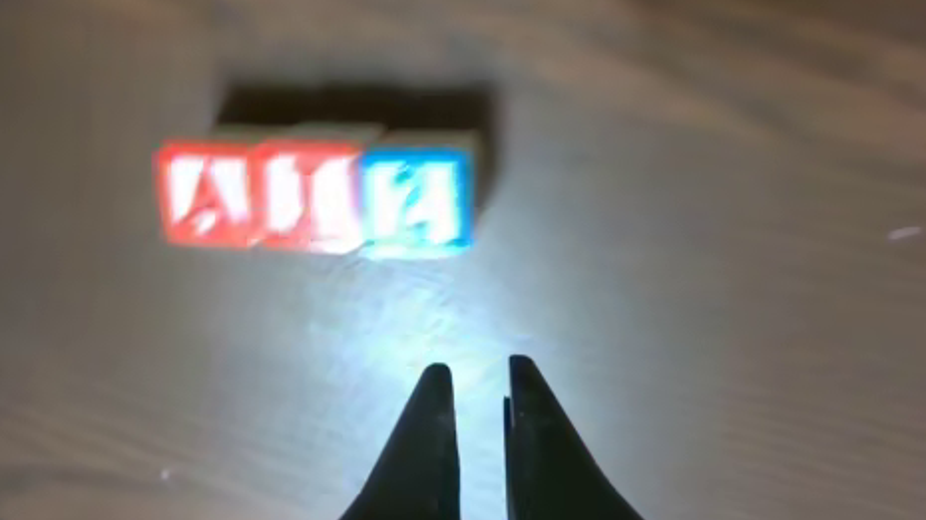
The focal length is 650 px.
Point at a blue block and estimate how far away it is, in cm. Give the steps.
Position in the image: (415, 176)
Endpoints: (361, 202), (472, 202)
Apparent size = 472 - 361 = 111 px
Physical size ~ 3.1 cm
Depth = focal length * physical size / apparent size = 650 * 3.1 / 111 = 18.2 cm
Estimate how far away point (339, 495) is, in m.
0.240
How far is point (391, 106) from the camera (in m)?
0.201
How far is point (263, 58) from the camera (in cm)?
20.3
